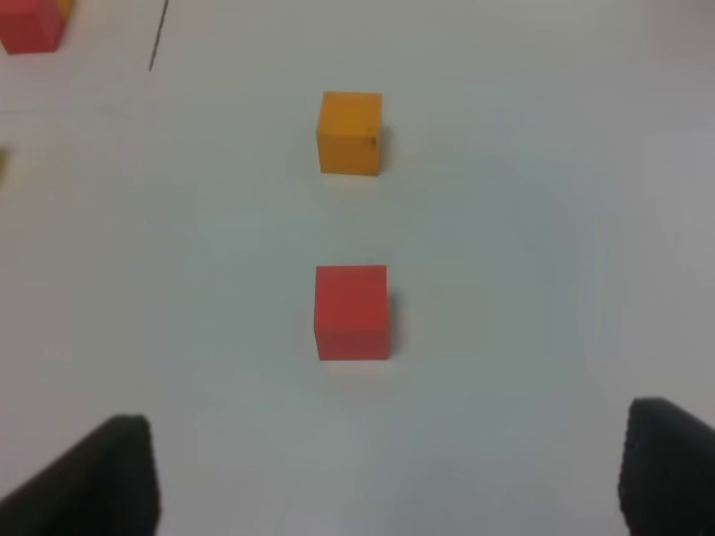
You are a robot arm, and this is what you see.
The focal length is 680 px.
> Depth to the surface at 313,131, please. Report lengths in millimeters. Reply in plain English.
Around 506 millimetres.
> From the camera, how far is the surface at 263,386? Report lengths in millimeters. Reply in plain English.
I'd estimate 386 millimetres.
> Tell me the distance from the viewpoint to the surface at 203,511. Report lengths in millimeters. Reply in plain English.
About 346 millimetres from the camera.
> Camera-wise, the surface at 503,74 or the surface at 225,426, which is closer? Reply in plain English.
The surface at 225,426 is nearer.
